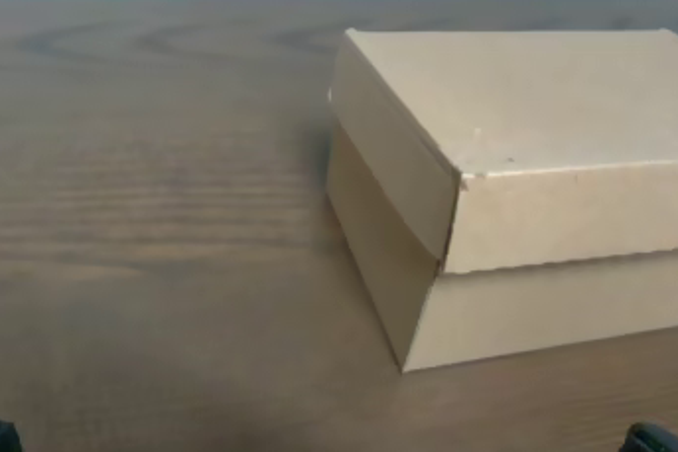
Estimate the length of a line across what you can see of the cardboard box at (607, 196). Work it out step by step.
Actual size ≈ 15.7 cm
Endpoints: (607, 32), (607, 336)
Apparent size = 336 − 32 = 304 px
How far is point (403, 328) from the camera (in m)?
0.28
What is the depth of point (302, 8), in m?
0.57
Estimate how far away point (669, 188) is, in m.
0.24
